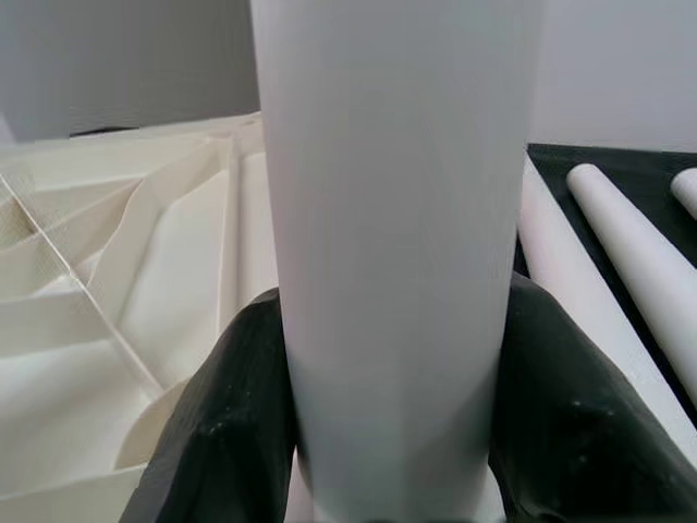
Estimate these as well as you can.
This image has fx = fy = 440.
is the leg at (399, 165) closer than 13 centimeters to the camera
yep

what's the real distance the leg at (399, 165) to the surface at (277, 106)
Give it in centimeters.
1.8 centimeters

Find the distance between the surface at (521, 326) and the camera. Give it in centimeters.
6.5 centimeters

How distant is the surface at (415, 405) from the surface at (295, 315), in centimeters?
2.1 centimeters

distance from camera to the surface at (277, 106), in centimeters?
5.8 centimeters

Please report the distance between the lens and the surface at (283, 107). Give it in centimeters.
5.7 centimeters

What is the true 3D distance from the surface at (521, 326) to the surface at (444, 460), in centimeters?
2.4 centimeters

